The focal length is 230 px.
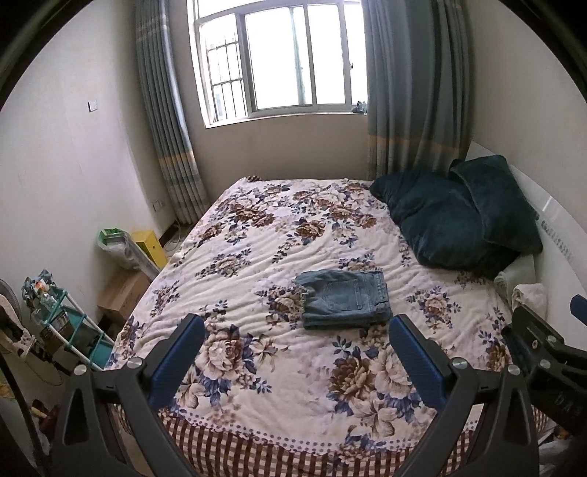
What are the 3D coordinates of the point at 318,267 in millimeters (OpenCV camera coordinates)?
(100, 81, 968)

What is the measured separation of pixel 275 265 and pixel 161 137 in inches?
69.47

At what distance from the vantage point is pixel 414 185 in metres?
1.17

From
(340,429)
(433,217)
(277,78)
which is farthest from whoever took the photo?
(277,78)

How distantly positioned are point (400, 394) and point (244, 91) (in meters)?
2.24

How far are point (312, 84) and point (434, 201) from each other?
1.34 m

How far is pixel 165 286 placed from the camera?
0.97m

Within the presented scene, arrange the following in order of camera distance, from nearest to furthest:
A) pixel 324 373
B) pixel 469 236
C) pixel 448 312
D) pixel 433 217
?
pixel 324 373 < pixel 448 312 < pixel 469 236 < pixel 433 217

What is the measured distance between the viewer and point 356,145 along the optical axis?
1.64m

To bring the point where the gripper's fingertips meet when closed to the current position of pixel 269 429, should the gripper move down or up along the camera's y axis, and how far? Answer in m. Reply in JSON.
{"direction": "down", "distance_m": 0.463}

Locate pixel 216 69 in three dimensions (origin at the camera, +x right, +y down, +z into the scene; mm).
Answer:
(-754, -1707, 1540)

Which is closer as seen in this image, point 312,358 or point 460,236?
point 312,358

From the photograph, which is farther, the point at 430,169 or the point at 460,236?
the point at 430,169

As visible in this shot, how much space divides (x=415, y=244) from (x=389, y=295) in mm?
317

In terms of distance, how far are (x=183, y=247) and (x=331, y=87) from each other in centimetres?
166.6

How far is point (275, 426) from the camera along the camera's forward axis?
0.48m

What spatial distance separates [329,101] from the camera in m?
1.59

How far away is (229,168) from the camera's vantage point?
6.531 feet

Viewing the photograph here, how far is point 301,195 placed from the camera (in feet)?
4.90

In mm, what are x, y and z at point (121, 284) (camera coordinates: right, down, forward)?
(-1344, 278, 1339)

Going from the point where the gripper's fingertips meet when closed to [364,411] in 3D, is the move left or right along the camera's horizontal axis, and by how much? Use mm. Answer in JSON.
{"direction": "right", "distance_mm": 195}

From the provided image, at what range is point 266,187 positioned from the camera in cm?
163.5

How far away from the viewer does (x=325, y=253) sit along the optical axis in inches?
40.80

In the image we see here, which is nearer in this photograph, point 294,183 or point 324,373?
point 324,373

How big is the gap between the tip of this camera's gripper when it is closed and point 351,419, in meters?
0.58

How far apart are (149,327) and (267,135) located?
5.447 ft

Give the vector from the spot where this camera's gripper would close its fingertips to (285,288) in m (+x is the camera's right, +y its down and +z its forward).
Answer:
(-0.040, 0.123, 0.757)
